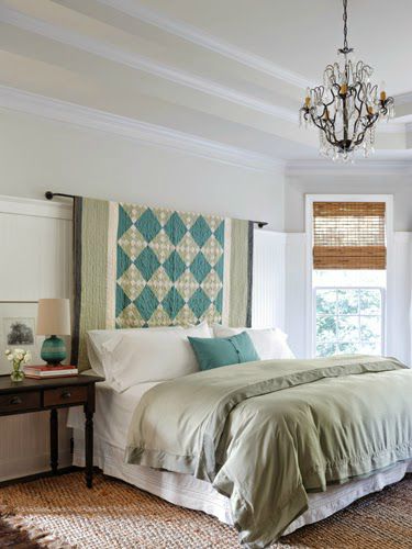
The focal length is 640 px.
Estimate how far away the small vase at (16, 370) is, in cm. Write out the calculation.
Edge pixels: (15, 361), (18, 382)
Actual size ~ 12.8 cm
Size in pixels = sqrt((18 - 15)**2 + (382 - 361)**2) = 21 px
Depth = focal length * actual size / size in pixels = 640 * 12.8 / 21 = 390.1 cm
